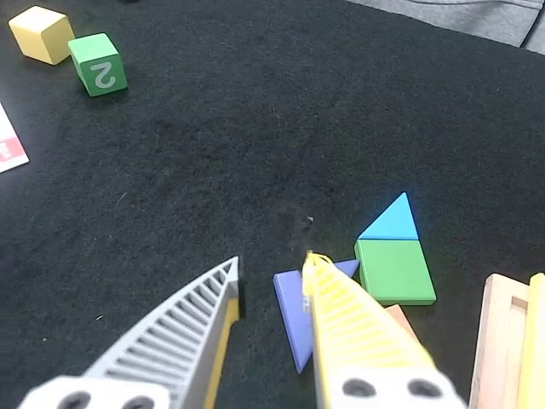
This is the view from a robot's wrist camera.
Treated as a south-up map, would the red-edged card @ column 14, row 157 lie to the south of the purple triangle?
Yes.

To correct an aim that landed on the green cube @ column 95, row 55 when the green square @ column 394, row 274 was the target, which way in the image should it move, left or right?
Right.

If you average the pixel positions of the green square and the red-edged card @ column 14, row 157, is the result to the right or left of the red-edged card @ column 14, row 157?
Right.

Moving rightward in the image from the red-edged card @ column 14, row 157, is the gripper heading toward or away from the purple triangle?
Toward.

A caption banner slides in from one edge of the photo. From which edge, bottom or top, must it come to cover the red-edged card @ column 14, row 157 before the green cube @ column 95, row 55?
Bottom.

